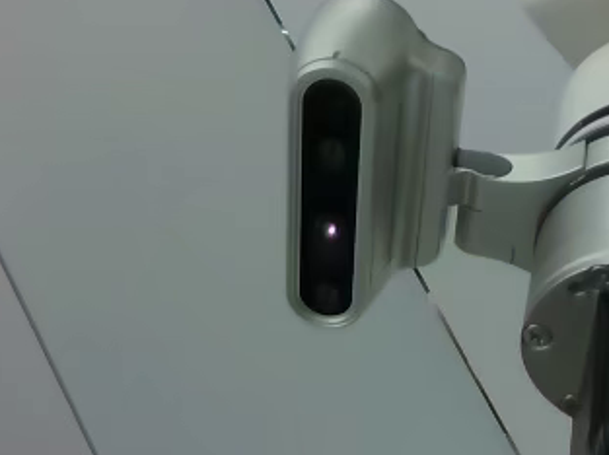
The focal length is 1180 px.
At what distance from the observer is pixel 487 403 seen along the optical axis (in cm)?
96.7

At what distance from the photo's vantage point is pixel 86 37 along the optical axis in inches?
31.12

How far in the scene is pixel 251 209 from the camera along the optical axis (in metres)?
0.846

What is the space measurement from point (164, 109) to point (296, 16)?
22.5 cm

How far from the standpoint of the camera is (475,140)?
0.947 meters

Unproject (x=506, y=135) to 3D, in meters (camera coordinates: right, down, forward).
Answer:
(0.156, -0.071, 0.934)

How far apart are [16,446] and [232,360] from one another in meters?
0.193

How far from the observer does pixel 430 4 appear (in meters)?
0.952

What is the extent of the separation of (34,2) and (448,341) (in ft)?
1.415

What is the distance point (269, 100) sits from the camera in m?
0.944

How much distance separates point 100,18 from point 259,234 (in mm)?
186

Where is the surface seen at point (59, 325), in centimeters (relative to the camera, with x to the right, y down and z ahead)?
(-13.3, 5.4, 63.6)

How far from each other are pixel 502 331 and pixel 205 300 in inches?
11.93

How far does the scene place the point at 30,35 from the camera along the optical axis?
2.439ft

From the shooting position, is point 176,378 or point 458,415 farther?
point 458,415

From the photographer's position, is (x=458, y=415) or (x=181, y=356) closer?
(x=181, y=356)

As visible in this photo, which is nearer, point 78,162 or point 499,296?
point 78,162

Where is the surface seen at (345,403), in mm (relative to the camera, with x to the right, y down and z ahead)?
(28, 121, 813)

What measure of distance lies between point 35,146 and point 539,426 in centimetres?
47.4

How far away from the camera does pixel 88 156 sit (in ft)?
2.394

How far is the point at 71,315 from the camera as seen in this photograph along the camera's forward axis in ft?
2.121
